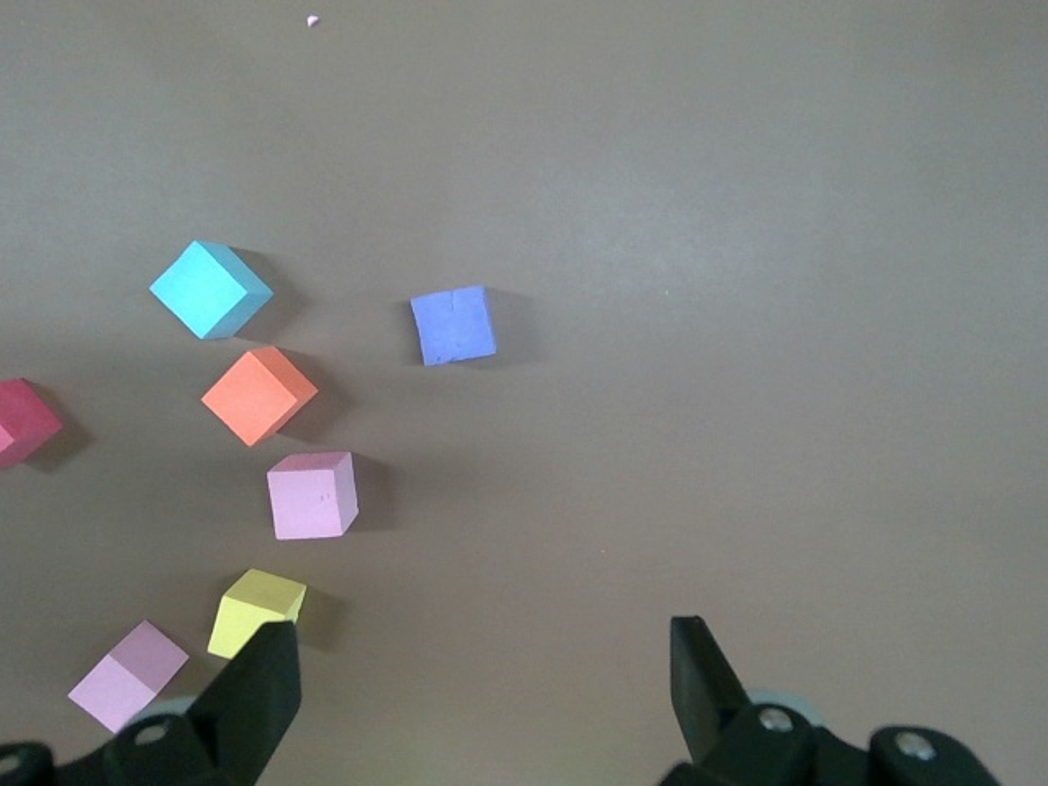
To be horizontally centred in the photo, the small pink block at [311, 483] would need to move right.
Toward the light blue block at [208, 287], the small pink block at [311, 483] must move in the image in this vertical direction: up.
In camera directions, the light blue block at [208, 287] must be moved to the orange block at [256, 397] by 0.04 metres to the right, 0.09 metres down and 0.01 metres forward.
